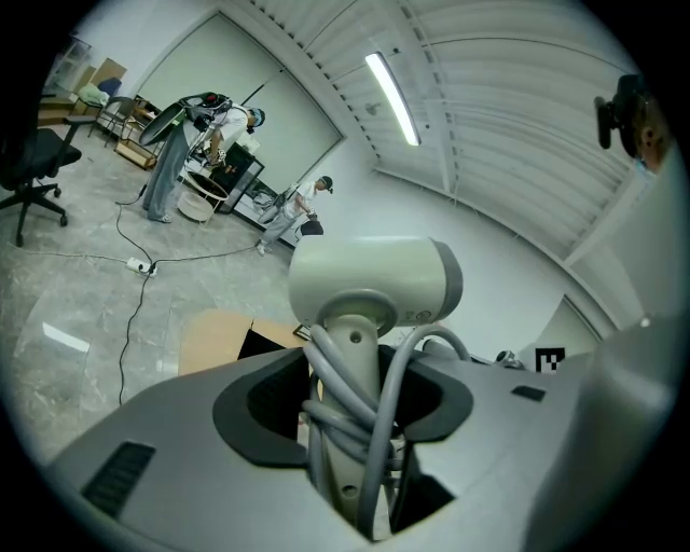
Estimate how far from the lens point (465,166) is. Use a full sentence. The distance from the camera to point (465,166) is 65.0 inches.
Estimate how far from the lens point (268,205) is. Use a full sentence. The distance from the camera to point (268,205) is 111.4 inches.
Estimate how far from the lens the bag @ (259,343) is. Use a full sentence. The distance from the camera to the bag @ (259,343) is 24.9 inches.
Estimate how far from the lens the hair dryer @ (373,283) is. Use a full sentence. The distance from the camera to the hair dryer @ (373,283) is 4.1 inches.
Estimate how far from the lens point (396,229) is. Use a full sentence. The distance from the camera to point (396,229) is 101.6 inches.
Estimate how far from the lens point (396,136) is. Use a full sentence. The distance from the camera to point (396,136) is 84.2 inches.
